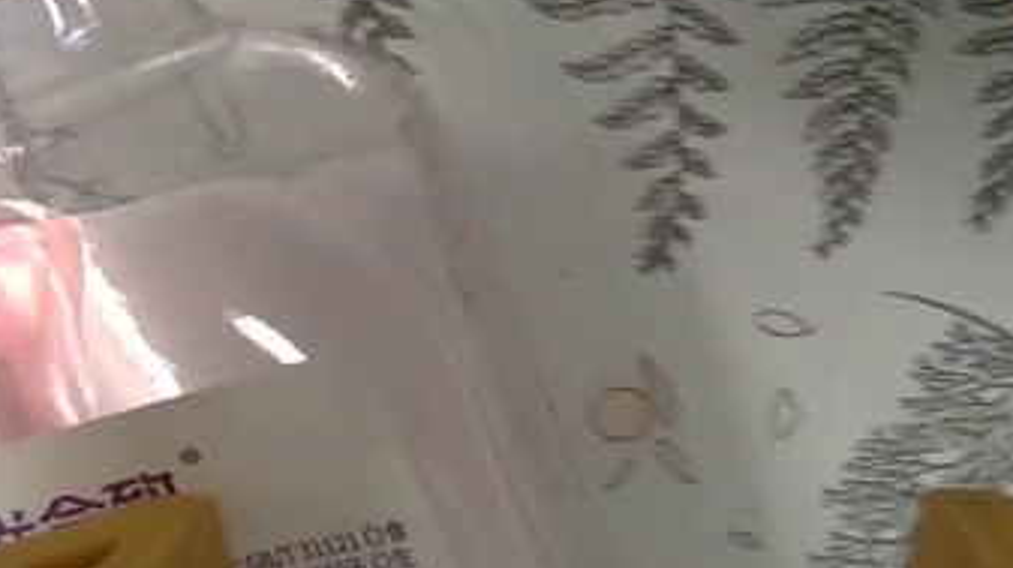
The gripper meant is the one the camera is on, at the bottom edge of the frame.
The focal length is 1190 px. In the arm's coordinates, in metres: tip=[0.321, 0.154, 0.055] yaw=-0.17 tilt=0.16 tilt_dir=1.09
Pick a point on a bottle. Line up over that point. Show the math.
Bottle: pixel (229, 341)
Going straight down, the gripper lands at: (549, 306)
Error right in the image ≈ -0.025 m
Error up in the image ≈ 0.018 m, ignoring height (the point only appears below the landing spot because of the viewpoint)
Image right, in the arm's axes = (cos(yaw), sin(yaw)) = (cos(-0.17), sin(-0.17)) = (0.986, -0.169)
Image up, in the arm's axes = (-sin(yaw), cos(yaw)) = (0.169, 0.986)
Move = error right * image right + error up * image up = -0.025 * (0.986, -0.169) + 0.018 * (0.169, 0.986) = (-0.022, 0.022) m
Goal = tip + move = (0.321, 0.154) + (-0.022, 0.022) = (0.299, 0.176) m
Length of the move = sqrt((-0.022)^2 + 0.022^2) = 0.031 m
Lined up before moving (within 0.02 m)? 0.031 >= 0.02, so no
